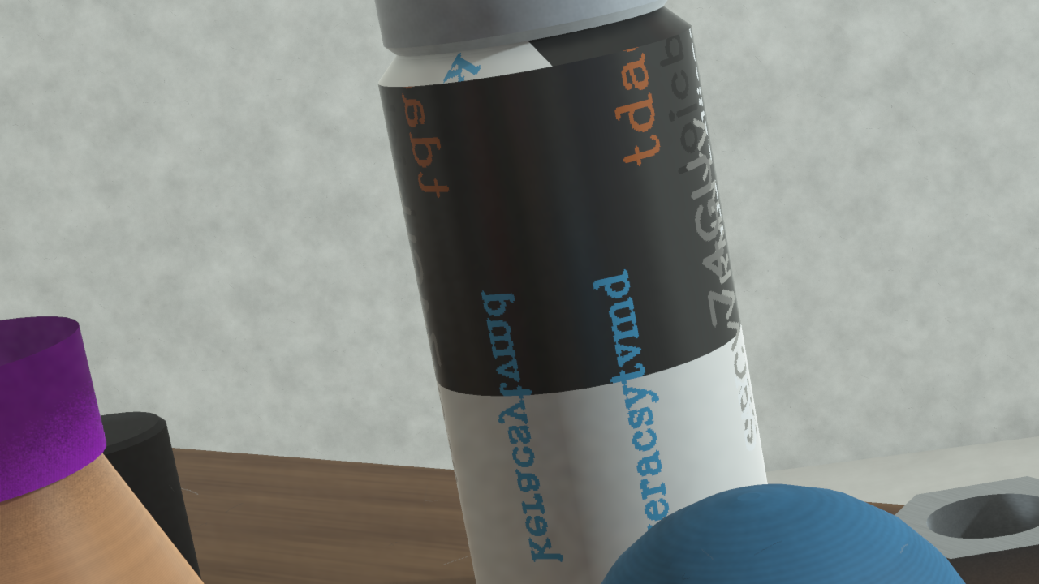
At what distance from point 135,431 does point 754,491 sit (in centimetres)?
24.1

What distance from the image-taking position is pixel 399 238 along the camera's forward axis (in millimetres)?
3467

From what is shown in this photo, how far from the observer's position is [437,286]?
40.5cm

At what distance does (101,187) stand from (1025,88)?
1519 mm

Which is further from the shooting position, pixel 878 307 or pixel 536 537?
pixel 878 307

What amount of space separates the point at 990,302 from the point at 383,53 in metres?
1.055

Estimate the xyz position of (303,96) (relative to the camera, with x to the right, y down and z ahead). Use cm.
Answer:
(-35.4, -32.1, 343.5)

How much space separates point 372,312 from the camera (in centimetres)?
350.3

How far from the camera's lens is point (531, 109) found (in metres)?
0.384

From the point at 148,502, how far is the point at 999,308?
299.9 centimetres

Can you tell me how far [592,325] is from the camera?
15.44 inches

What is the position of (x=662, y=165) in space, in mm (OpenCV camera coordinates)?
(27, -24, 393)

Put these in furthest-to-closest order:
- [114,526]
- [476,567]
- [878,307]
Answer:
[878,307], [476,567], [114,526]

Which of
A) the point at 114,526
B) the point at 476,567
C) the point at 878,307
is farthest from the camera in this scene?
the point at 878,307

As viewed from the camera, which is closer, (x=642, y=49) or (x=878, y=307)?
(x=642, y=49)

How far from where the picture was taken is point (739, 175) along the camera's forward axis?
11.033 feet

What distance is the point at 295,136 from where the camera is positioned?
11.328 ft

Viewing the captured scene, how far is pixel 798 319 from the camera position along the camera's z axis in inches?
133.95

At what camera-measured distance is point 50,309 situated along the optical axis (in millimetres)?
3584

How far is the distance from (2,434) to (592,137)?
0.645 ft

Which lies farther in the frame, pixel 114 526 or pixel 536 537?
pixel 536 537

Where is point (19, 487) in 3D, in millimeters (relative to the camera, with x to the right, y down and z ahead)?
(-49, 19, 206)

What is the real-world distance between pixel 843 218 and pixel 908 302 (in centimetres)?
17.2
